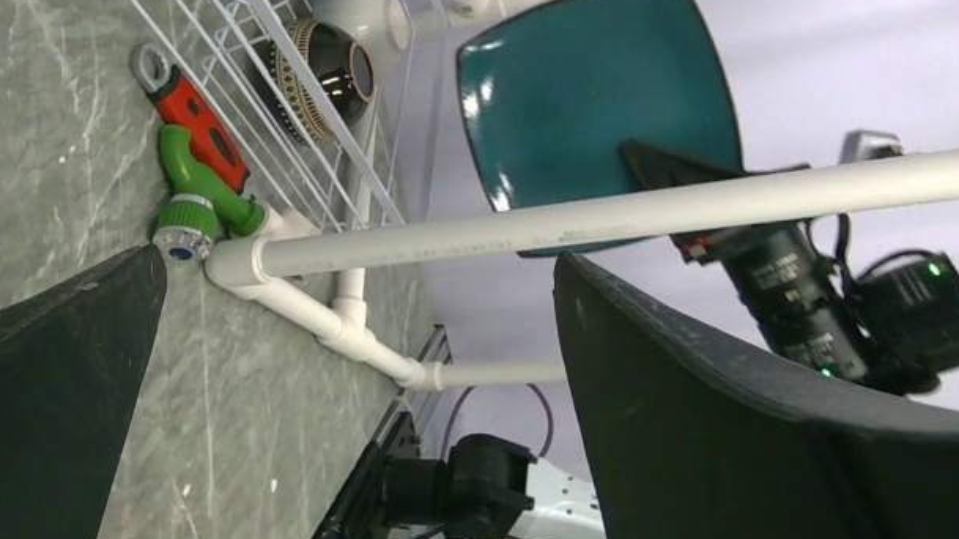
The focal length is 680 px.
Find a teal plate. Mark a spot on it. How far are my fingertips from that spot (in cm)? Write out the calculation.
Where the fingertips would meet: at (356, 264), depth ≈ 14.9 cm
Teal plate: at (592, 73), depth ≈ 49.6 cm
Forward = object depth - fingertip depth = 49.6 - 14.9 = 34.7 cm
Right of the fingertips ≈ 15.8 cm
Down from the fingertips ≈ -9.8 cm
Total distance = sqrt(forward^2 + right^2 + down^2) = sqrt(34.7^2 + 15.8^2 + (-9.8)^2) = 39.4 cm
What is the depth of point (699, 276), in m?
0.83
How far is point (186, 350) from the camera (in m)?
0.46
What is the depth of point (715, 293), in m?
0.83
